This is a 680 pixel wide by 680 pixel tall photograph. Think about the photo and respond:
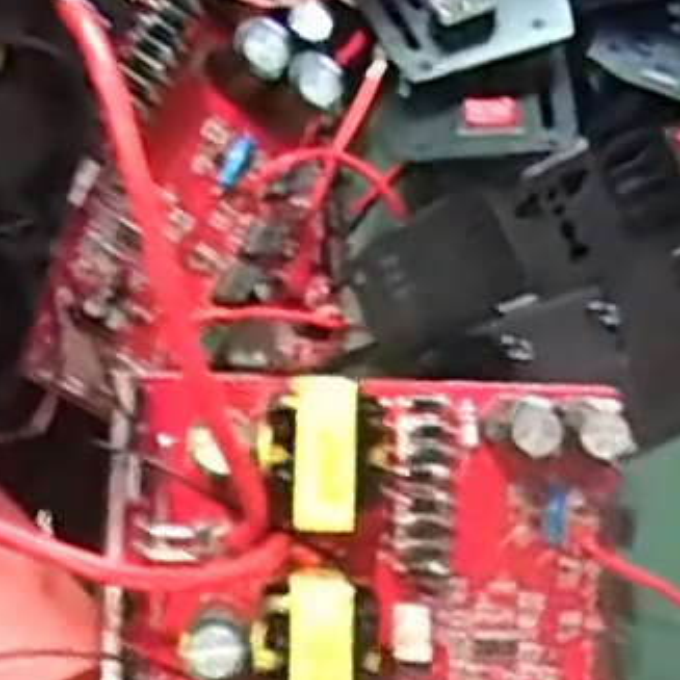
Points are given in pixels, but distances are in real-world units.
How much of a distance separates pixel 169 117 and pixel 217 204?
2.7 centimetres

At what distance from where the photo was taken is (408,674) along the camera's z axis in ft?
1.042

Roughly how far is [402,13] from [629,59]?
0.249 ft

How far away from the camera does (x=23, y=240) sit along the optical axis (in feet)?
0.871

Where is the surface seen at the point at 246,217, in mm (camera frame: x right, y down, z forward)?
(-26, -34, 342)

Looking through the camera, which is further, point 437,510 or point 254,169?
point 254,169

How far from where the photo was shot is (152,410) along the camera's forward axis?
0.310 meters

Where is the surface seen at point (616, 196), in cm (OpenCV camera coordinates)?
(8.5, -4.4, 38.4)

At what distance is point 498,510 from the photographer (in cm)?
32.0

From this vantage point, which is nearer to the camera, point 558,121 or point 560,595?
point 560,595

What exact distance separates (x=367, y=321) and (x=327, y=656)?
103mm

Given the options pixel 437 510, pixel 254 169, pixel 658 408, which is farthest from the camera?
pixel 658 408

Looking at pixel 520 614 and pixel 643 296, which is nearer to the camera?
pixel 520 614

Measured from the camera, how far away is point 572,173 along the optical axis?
1.232 feet

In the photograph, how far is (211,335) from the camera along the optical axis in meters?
0.320

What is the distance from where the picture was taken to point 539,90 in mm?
376

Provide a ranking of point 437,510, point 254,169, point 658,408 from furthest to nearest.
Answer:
point 658,408, point 254,169, point 437,510

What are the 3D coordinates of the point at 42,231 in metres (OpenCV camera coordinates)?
(-0.065, -0.024, 0.271)

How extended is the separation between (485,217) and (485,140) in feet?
0.073

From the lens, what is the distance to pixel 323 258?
37.0 cm

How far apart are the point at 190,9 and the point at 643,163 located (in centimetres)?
15.8

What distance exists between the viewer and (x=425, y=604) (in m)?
0.318

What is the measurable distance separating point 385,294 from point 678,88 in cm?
11.9
